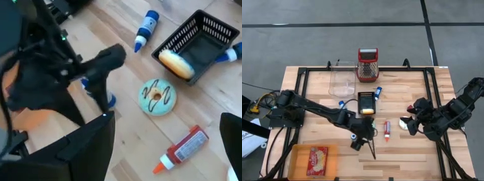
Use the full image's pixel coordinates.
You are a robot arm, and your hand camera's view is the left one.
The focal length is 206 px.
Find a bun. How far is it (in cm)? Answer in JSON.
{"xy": [175, 63], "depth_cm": 39.5}
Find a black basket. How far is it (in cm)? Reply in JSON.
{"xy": [203, 36], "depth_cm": 49.0}
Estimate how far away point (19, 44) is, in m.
0.193
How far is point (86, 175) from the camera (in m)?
0.070
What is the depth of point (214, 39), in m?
0.476
